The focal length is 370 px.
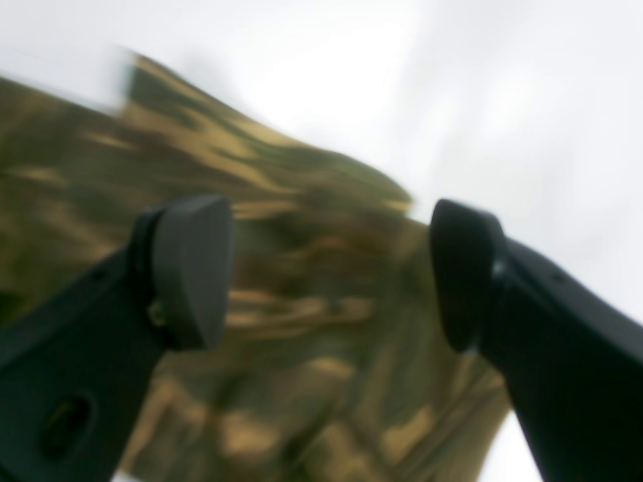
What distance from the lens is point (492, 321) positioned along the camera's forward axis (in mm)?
77

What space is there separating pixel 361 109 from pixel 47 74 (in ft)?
0.633

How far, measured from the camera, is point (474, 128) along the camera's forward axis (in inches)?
7.34

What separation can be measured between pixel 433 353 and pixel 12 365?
17.3cm

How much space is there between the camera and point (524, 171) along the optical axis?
182 millimetres

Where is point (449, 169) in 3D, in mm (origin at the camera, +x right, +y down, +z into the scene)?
(66, -37, 187)

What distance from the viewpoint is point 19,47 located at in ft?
0.748

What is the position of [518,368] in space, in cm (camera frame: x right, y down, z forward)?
(3.9, 2.5, 7.2)

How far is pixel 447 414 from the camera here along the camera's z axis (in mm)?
186

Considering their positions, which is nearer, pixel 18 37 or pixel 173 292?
pixel 173 292

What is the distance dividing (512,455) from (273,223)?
0.168 meters

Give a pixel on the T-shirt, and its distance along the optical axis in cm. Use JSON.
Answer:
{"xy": [35, 201], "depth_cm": 18.8}

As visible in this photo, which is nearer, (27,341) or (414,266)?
(27,341)

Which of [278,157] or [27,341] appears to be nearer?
[27,341]

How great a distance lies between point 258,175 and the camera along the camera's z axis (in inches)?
8.00

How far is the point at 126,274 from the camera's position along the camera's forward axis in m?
0.074

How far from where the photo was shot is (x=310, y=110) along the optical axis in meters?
0.199

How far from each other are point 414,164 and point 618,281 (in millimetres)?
113
